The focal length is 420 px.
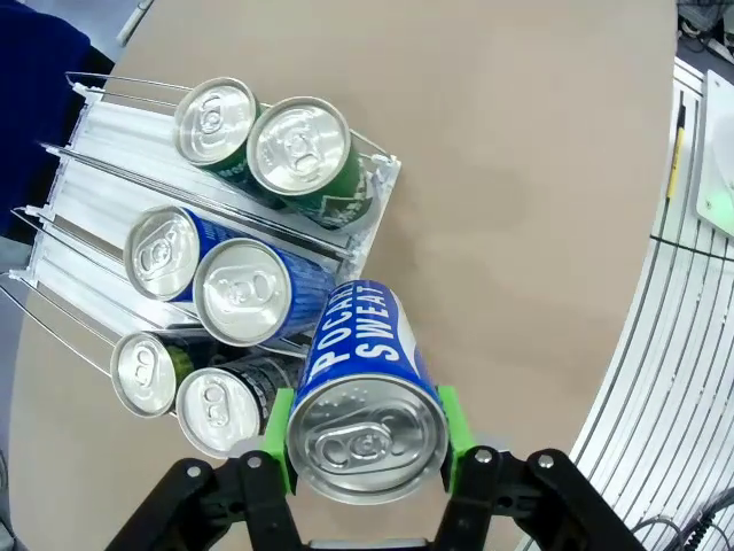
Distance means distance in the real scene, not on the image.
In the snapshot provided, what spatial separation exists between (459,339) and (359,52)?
10.59 inches

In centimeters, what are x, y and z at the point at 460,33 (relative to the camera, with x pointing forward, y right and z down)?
(33.2, 8.5, -22.7)

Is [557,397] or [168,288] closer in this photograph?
[168,288]

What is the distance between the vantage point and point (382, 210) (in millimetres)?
327

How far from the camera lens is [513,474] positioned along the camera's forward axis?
0.328 feet

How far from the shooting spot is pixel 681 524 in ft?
1.270

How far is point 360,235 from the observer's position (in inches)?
12.82

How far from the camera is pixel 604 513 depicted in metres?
0.075

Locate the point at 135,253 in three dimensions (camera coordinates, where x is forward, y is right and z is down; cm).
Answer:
(20.3, -12.8, -1.4)

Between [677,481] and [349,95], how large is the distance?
0.619 metres

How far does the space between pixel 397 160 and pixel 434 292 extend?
0.365 feet

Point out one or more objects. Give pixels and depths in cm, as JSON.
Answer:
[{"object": "dispenser", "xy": [86, 148], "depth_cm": 36.8}, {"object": "blue-and-white can", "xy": [357, 363], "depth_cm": 11.8}]

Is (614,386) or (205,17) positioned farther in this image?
(614,386)

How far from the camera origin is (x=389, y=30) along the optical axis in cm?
33.9

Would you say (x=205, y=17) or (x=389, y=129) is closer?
(x=389, y=129)

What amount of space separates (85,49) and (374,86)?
466 mm

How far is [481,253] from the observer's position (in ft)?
1.051

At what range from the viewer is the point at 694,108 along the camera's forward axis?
423 mm
